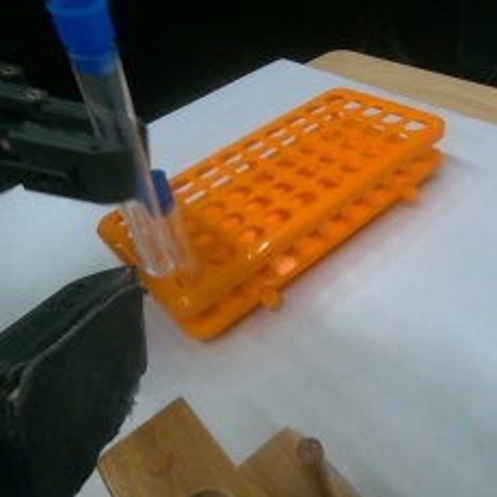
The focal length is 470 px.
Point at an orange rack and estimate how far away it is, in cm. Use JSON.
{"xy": [273, 199], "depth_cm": 31.2}
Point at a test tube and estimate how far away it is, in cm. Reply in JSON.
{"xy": [117, 113], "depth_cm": 15.6}
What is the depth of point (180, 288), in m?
0.264
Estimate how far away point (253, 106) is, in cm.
53.1
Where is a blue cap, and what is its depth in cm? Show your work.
Position in the image: (96, 24)
Edges: (63, 41), (113, 27)
Apparent span = √((113 − 63)² + (41 − 27)²) = 52 px
Actual span ≈ 1.5 cm
Distance from the camera = focal length × actual span ÷ apparent span = 470 × 1.5 ÷ 52 = 13.6 cm
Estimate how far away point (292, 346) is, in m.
0.284
